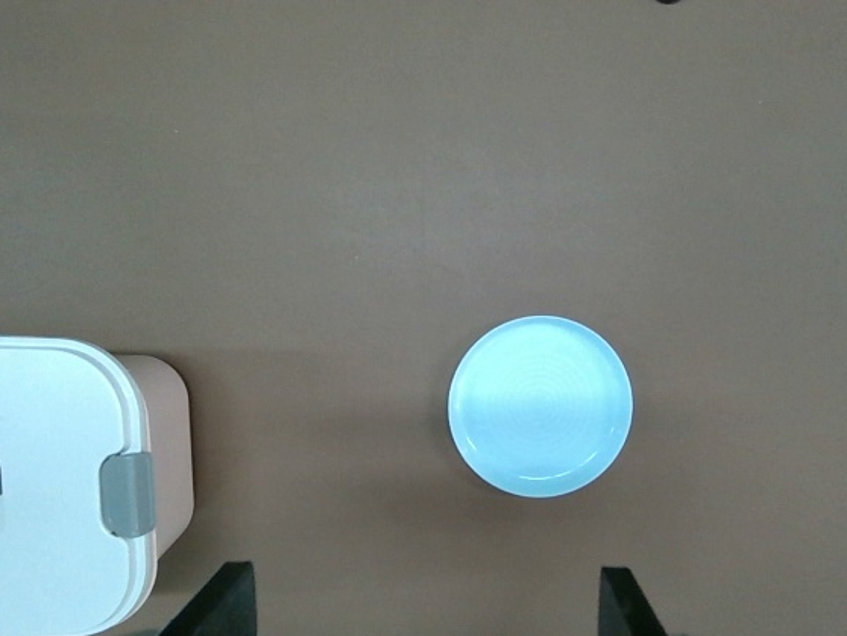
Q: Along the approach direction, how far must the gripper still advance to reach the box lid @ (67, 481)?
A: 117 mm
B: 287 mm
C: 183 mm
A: B
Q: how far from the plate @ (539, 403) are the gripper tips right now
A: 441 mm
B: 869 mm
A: A
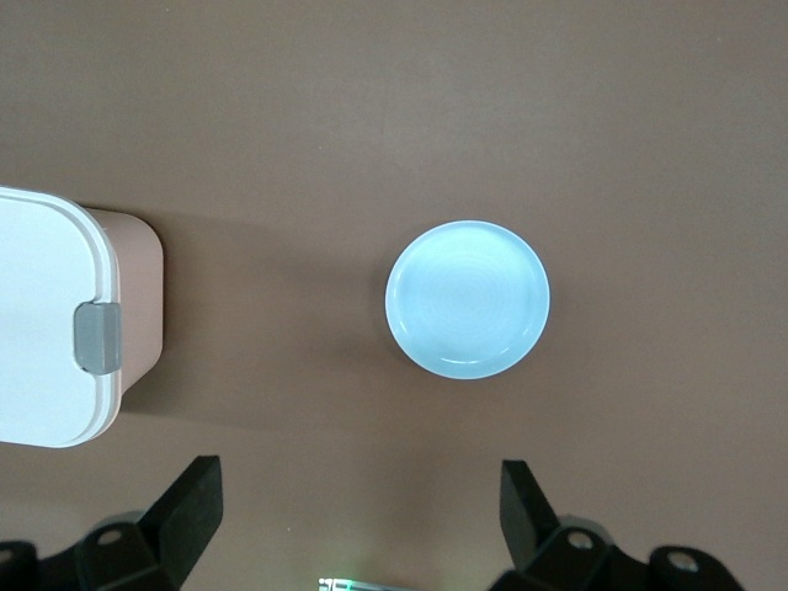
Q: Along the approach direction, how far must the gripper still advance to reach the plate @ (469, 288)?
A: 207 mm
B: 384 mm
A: B
